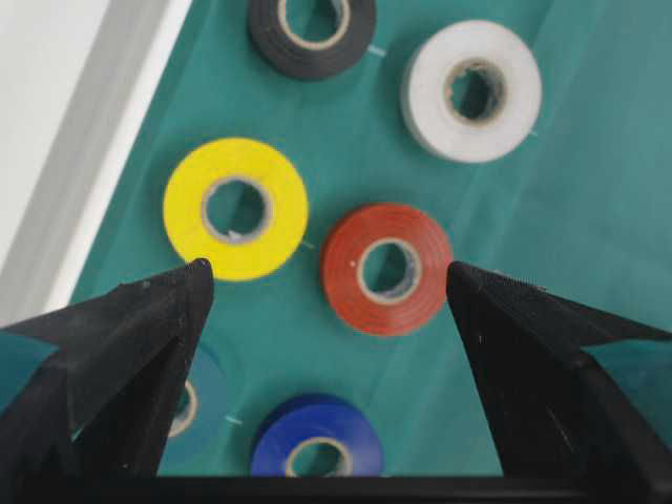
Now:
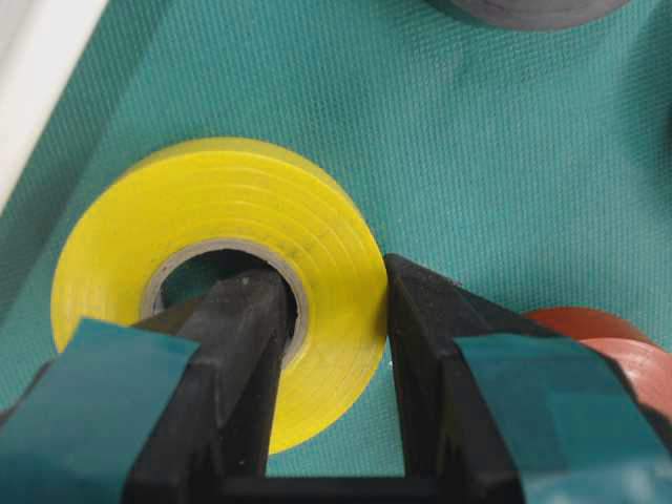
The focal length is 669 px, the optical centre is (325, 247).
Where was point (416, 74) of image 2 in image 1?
[282, 113]
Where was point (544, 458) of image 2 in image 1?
on the gripper
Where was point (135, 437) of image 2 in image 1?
on the gripper
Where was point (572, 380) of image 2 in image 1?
on the gripper
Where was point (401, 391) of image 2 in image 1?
on the gripper
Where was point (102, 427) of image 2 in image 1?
on the gripper
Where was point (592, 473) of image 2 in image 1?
on the gripper
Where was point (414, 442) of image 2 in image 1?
on the gripper
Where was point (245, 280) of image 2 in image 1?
on the gripper
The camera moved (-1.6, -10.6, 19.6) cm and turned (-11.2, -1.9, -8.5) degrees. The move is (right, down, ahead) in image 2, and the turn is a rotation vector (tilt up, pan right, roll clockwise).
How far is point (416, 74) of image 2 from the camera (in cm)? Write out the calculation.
In image 1: (282, 113)
Lens distortion: small
Without the rotation = (282, 113) rotated by (11.2, 1.9, 8.5) degrees = (334, -33)
Shift in y = -33 - 74 = -107 px
Pixels from centre = -33 - 247 = -280 px
Depth = (focal length * move down - pixels from centre * move ahead) / shift = (669 * (-10.6) - (-280) * 19.6) / (-107) = (-7091.4 - (-5488)) / (-107) = -1603.4 / (-107) = 15.0 cm
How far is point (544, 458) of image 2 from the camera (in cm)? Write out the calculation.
In image 1: it moves with the camera, so can't triangulate
Depth by eye: about 7.0 cm
